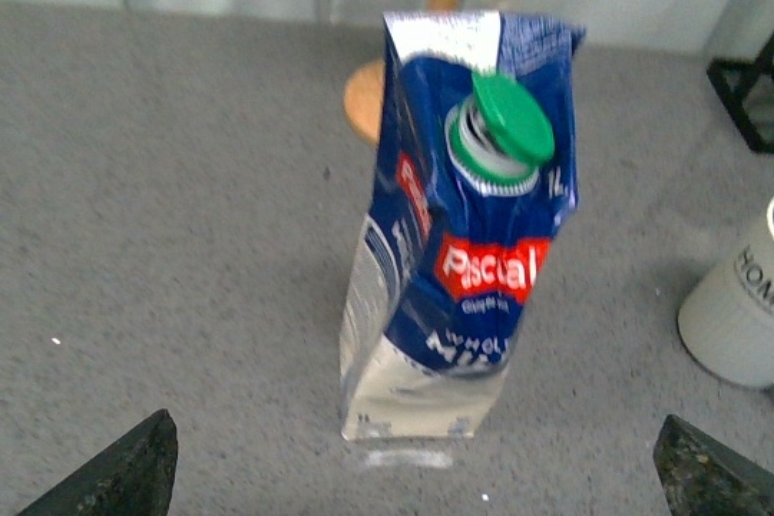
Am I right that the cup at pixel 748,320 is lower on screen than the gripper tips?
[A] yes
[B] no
[B] no
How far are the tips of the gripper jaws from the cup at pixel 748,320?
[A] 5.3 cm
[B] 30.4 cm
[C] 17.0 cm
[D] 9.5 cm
[B] 30.4 cm
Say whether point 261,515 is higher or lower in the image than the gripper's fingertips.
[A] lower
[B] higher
[A] lower
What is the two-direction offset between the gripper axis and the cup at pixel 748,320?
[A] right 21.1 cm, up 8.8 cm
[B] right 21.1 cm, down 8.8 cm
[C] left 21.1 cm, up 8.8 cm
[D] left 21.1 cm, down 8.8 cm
[B] right 21.1 cm, down 8.8 cm
